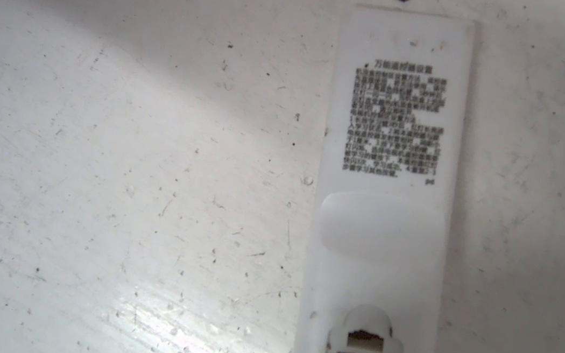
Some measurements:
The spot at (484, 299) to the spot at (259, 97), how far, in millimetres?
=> ~114 mm
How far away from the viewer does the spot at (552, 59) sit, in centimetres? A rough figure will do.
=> ~13 cm
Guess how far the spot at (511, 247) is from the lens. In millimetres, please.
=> ~124 mm
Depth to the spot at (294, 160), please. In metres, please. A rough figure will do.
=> ~0.14 m
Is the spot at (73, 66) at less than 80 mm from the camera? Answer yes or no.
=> no
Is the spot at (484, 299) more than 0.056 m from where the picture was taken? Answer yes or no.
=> yes
